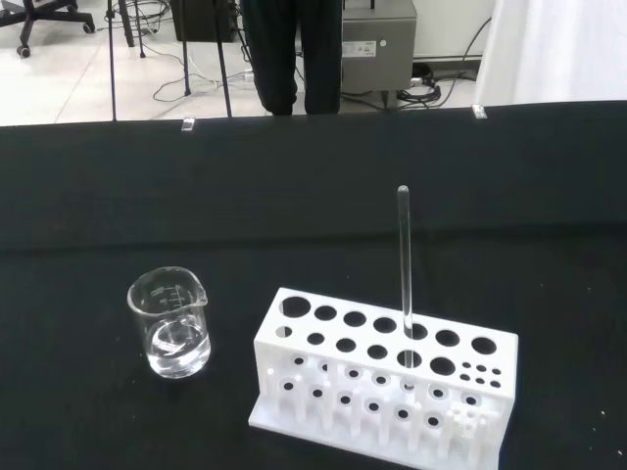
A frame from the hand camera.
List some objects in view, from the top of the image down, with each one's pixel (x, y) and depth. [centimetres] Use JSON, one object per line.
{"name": "gray metal box", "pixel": [378, 42], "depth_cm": 232.5}
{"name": "white curtain", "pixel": [536, 51], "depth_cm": 172.1}
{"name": "glass stirring rod", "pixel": [403, 191], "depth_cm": 43.9}
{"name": "glass beaker", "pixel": [167, 304], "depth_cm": 62.5}
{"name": "white test tube rack", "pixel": [346, 375], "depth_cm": 53.1}

